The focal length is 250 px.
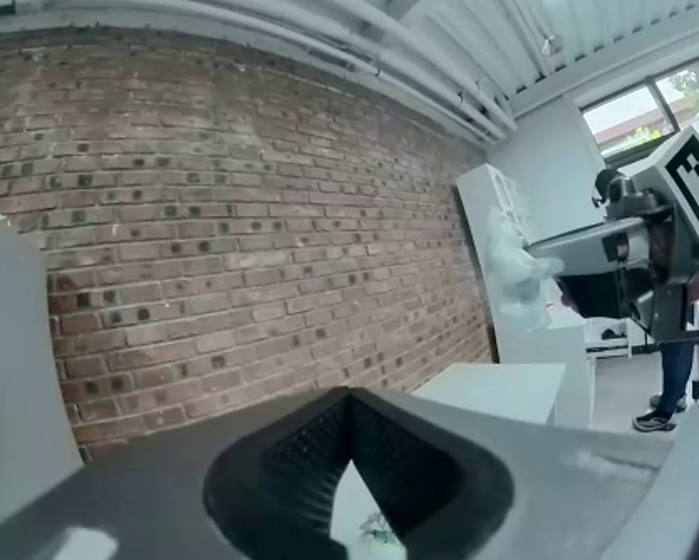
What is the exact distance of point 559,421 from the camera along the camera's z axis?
48.71 inches

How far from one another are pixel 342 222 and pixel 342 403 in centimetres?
98.4

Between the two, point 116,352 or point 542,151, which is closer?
point 116,352

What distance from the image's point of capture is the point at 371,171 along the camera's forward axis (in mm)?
1204

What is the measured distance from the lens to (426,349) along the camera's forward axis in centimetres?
122.3

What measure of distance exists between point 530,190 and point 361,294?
2340 mm

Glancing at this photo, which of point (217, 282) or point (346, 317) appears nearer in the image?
point (217, 282)

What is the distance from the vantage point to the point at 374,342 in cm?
103.2

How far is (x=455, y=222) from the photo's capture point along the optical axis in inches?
64.15

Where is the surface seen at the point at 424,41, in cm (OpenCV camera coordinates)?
(43.1, -131.9, 103.3)

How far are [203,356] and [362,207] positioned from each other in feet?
2.870

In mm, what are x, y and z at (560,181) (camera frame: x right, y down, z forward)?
(2068, -924, 1943)

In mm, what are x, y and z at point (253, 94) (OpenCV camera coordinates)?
(-403, -780, 868)

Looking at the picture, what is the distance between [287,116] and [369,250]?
2.295ft

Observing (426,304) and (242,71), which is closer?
(242,71)

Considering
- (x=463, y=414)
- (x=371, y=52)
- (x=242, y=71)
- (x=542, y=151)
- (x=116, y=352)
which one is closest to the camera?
(x=463, y=414)

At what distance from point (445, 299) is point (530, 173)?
6.295 ft

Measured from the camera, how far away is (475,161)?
2190mm

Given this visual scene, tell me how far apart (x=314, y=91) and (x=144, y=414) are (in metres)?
1.479

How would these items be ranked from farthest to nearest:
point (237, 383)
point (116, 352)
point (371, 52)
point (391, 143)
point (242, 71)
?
point (391, 143) > point (371, 52) > point (242, 71) > point (237, 383) > point (116, 352)

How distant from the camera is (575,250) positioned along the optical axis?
14.4cm

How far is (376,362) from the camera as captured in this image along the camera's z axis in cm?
102.0

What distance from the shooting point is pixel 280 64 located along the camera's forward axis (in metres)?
0.977
